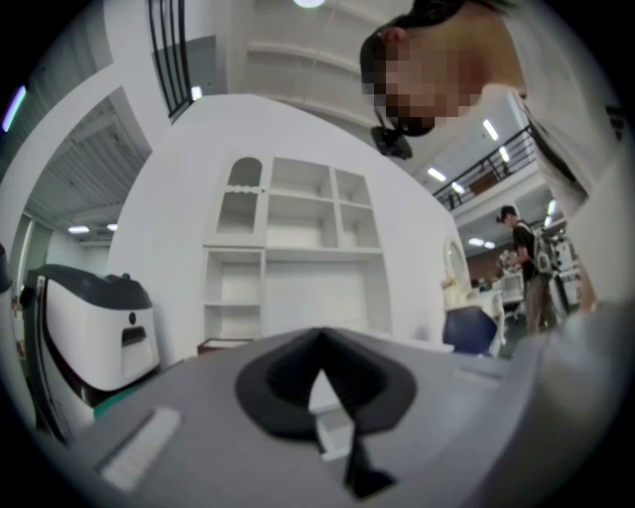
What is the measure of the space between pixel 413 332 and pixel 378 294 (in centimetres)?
61.7

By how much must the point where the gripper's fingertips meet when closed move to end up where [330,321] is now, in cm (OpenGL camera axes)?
(7.5, -37.6, -78.9)

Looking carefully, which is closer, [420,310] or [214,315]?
[214,315]

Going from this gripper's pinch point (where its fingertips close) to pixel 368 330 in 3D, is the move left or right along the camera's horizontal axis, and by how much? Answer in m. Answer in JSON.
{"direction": "right", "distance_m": 0.320}

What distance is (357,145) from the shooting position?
5.104ft

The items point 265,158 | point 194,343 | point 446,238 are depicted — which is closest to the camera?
point 194,343

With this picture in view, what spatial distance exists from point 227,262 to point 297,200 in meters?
0.546

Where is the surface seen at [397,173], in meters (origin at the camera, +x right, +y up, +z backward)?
(1.017, 1.044, -1.642)

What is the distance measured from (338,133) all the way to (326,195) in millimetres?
1219

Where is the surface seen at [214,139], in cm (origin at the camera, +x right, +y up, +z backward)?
(-92.0, 103.1, -97.6)

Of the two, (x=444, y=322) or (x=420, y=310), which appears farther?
(x=420, y=310)

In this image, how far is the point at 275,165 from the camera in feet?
2.965

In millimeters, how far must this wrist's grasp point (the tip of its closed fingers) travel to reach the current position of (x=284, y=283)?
817

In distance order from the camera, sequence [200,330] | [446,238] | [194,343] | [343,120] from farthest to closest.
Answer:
[343,120] > [446,238] > [194,343] > [200,330]

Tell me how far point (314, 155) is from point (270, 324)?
1.421m

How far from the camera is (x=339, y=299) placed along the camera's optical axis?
96.1 centimetres

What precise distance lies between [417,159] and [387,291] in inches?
241.29

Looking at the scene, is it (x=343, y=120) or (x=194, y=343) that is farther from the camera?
(x=343, y=120)

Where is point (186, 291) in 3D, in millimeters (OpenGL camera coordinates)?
(-739, -206, -665)

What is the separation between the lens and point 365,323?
949 mm

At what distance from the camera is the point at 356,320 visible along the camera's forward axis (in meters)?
0.944

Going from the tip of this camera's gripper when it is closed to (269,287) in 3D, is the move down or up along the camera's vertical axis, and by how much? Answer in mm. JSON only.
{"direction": "down", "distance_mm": 143}

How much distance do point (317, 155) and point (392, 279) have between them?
1286 millimetres

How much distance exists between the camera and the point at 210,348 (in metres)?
0.395

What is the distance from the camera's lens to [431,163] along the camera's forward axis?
4.216 meters

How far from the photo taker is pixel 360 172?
1.368 meters

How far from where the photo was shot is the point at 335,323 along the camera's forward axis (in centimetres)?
90.4
